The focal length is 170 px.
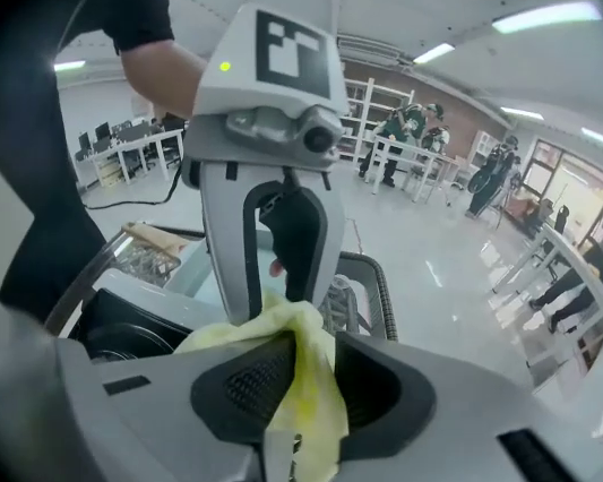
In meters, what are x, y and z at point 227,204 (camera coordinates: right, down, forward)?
(-0.038, -0.019, 0.085)

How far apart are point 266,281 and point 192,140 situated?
22.0 cm

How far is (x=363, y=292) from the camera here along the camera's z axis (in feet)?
0.915

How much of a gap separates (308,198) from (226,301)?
0.080 meters

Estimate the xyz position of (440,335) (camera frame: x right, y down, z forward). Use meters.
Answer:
(0.860, 0.586, 0.769)

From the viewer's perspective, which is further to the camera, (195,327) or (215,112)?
(195,327)

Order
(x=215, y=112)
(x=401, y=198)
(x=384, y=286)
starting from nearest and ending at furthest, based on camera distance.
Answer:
(x=215, y=112) < (x=384, y=286) < (x=401, y=198)

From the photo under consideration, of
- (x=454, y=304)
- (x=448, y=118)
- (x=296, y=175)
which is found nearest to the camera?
(x=296, y=175)

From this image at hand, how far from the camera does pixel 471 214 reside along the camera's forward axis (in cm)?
214.5

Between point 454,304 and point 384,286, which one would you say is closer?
point 384,286

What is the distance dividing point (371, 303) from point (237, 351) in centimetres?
23.8

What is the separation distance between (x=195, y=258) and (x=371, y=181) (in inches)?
123.12

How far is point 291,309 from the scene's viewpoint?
10.3 centimetres

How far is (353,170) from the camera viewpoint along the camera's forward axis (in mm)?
3283

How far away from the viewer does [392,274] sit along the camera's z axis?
46.34 inches

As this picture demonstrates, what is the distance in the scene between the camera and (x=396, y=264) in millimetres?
1264

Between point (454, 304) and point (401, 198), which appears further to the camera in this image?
point (401, 198)

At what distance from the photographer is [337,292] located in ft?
0.861

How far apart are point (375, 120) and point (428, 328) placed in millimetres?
4396

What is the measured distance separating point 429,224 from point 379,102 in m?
3.384

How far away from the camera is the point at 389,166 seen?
259.8 cm

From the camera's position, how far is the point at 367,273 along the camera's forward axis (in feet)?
0.972

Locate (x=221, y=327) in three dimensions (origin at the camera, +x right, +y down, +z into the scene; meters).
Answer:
(-0.052, 0.054, 0.095)
